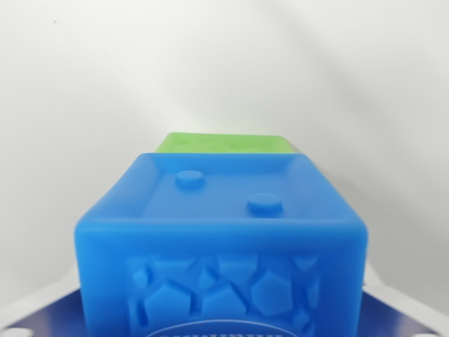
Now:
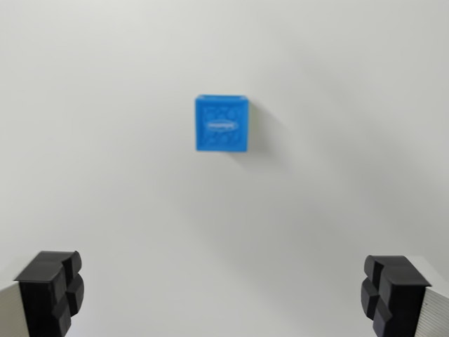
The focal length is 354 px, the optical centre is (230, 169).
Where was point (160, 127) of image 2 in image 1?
[57, 218]
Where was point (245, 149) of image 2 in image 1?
out of view
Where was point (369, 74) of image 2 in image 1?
out of view
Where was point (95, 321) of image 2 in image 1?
out of view
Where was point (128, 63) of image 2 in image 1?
out of view
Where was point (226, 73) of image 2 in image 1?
[234, 74]
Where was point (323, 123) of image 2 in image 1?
out of view
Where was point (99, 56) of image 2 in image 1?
out of view
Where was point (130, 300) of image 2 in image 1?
out of view
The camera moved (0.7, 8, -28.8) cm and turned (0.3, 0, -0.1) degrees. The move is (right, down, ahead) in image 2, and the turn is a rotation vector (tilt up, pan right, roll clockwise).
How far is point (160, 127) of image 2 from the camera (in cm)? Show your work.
In image 1: (57, 218)
Lens distortion: small
Corrected for the turn = (57, 218) rotated by (-0.3, 0, 0.1) degrees = (57, 220)
Disparity in x = 57 − 160 = -103 px
Pixels from centre = 57 − 230 = -173 px
Depth = (focal length × move right − pixels from centre × move ahead) ÷ disparity = (354 × 0.7 − (-173) × (-28.8)) ÷ (-103) = (247.8 − 4982.4) ÷ (-103) = -4734.6 ÷ (-103) = 46.0 cm
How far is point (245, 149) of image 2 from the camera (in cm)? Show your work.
In image 1: out of view, so can't triangulate
Estimated depth ≈ 36.6 cm
